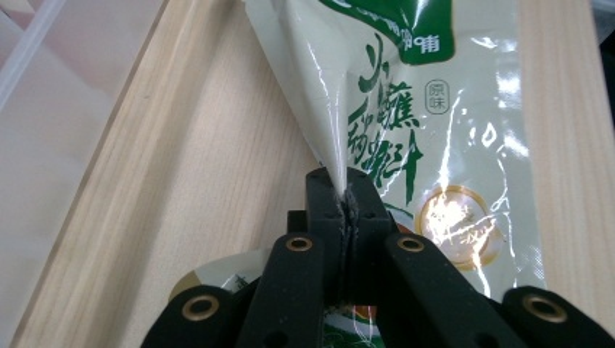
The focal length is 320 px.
Give me the direct distance from point <171, 152> to point <550, 273>. I need it in inches. Return JSON.
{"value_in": 5.9}
I'd like to know the distance between point <0, 115> and point <521, 282>. I need it in inches. Return JSON.
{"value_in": 6.3}
For point <550, 273> and point <0, 115>, which is farther from the camera? Return JSON.
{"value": "point <550, 273>"}
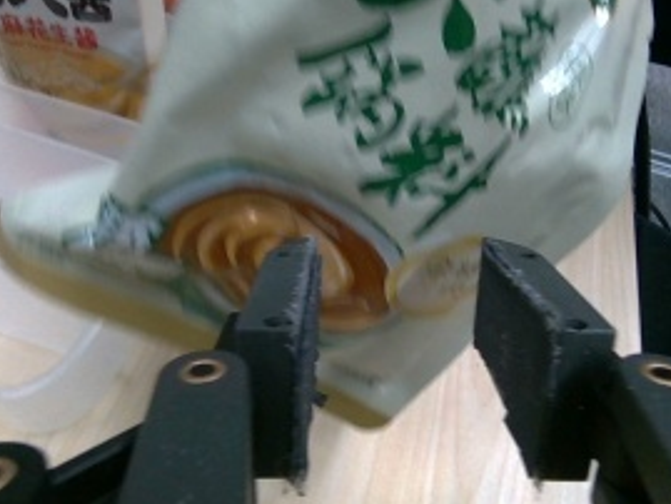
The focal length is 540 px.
Give me the direct distance from point <342, 46> to point <337, 402>. I need it in inches. Return JSON.
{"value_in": 4.0}
I'd like to know the distance between point <497, 320> and point <392, 328>. I need it in inches. Return JSON.
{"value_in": 2.1}
For point <173, 275> and point <342, 46>, which is farther from the camera? Return JSON.
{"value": "point <173, 275>"}
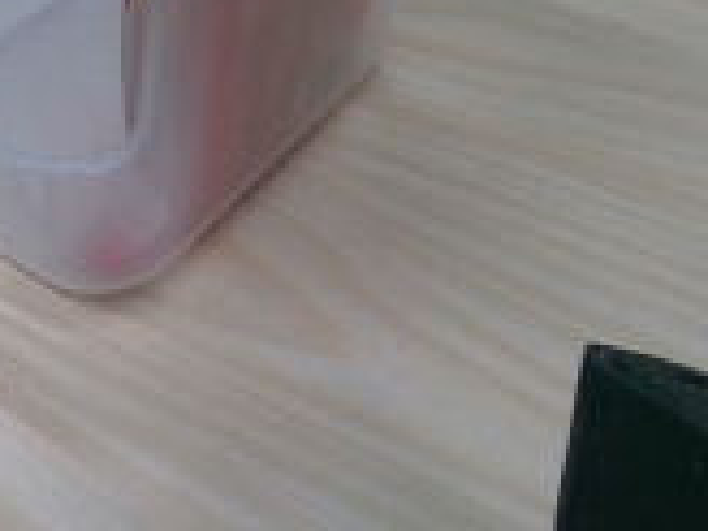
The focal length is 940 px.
Give me the direct distance from point <425, 222> to point <559, 183>. I need it in inches. Return JSON.
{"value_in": 1.5}
I'd like to know the distance between point <330, 481> and point <403, 356>. I need it in inches. Return JSON.
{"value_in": 1.4}
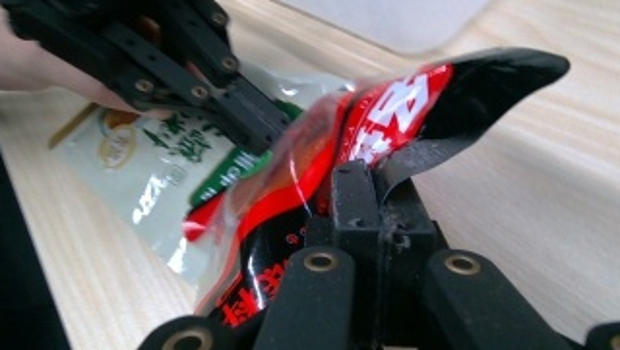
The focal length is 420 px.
Give me the direct distance from point <297, 310> to point <256, 2>. I need it in inches. Return JSON.
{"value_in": 11.4}
I'd like to know the distance between point <171, 246> and point <407, 300>. I need it in inches. Return JSON.
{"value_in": 6.0}
